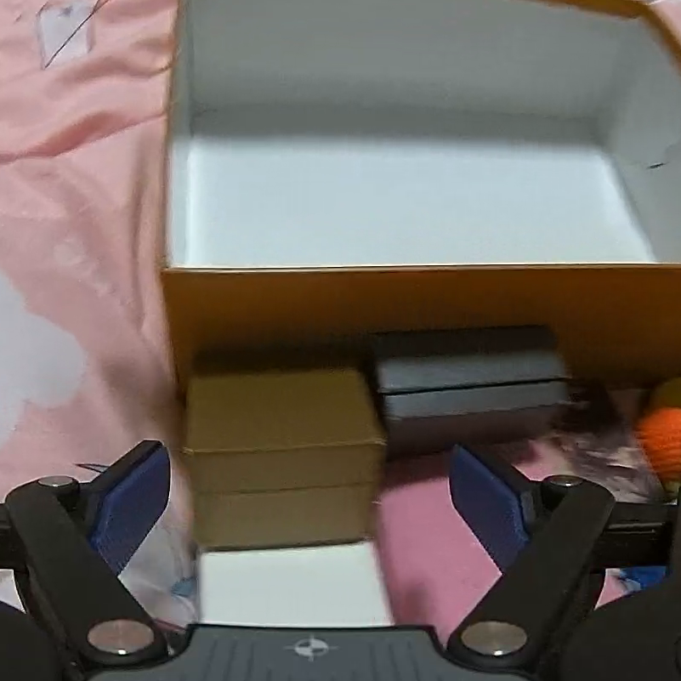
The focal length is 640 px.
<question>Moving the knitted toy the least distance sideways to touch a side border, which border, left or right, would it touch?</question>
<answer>right</answer>
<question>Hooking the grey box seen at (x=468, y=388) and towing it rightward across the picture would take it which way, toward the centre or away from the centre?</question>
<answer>away from the centre</answer>
